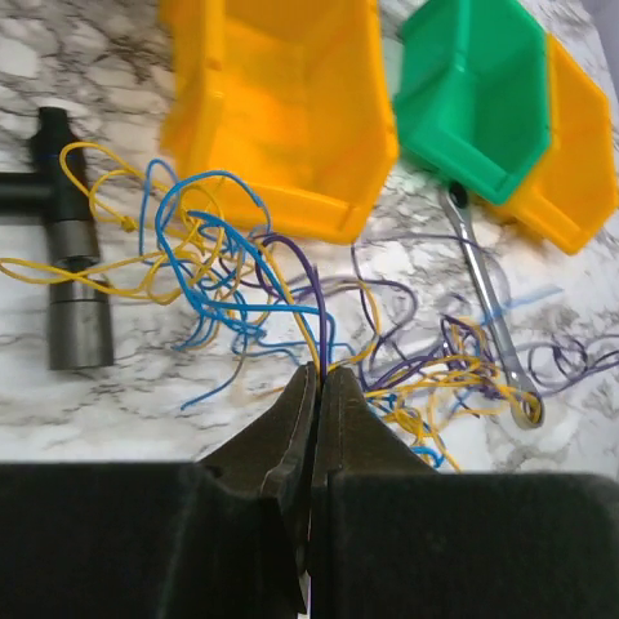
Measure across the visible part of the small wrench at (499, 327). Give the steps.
Actual span ≈ 22.8 cm
Opposite edges: (451, 185), (533, 426)
Apparent span = √((533 - 451)² + (426 - 185)²) = 255 px
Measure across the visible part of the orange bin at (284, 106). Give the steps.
Actual span ≈ 13.4 cm
Opposite edges: (165, 121), (393, 121)
Apparent span = 393 - 165 = 228 px
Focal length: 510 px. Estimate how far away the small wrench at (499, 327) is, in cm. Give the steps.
Depth = focal length × actual span / apparent span = 510 × 22.8 / 255 = 45.6 cm
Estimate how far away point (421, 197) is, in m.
0.434
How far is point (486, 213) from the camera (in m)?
0.490
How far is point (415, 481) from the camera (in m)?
0.032
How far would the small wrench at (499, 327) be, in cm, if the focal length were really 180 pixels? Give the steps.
Depth = focal length × actual span / apparent span = 180 × 22.8 / 255 = 16.1 cm
